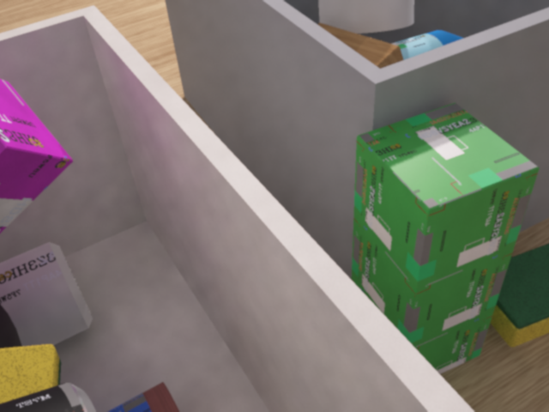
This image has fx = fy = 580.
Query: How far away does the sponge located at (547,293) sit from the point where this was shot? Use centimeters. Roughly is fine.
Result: 45 cm
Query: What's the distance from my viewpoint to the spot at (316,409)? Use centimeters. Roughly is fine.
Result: 31 cm
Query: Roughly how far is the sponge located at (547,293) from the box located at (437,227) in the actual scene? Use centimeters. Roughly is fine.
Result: 19 cm
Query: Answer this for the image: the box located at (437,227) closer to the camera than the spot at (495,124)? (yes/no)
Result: yes
